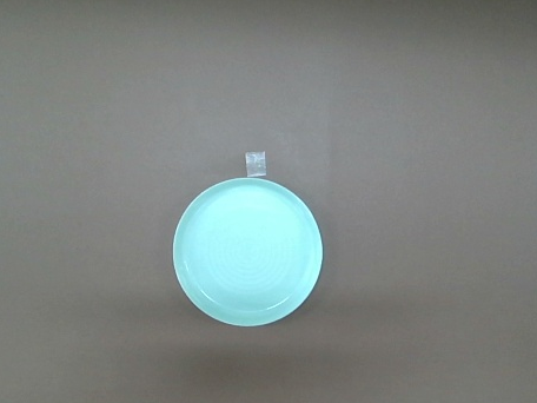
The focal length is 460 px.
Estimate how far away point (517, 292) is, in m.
0.588
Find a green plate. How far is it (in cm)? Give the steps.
Location: (247, 243)
Edge pixels: (173, 252), (322, 252)
Size in the image = 322 − 173 = 149 px
Physical size ≈ 18.6 cm
Distance = focal length × physical size ÷ size in the image = 460 × 18.6 ÷ 149 = 57.4 cm
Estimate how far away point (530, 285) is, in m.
0.587
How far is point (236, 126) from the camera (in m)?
0.573
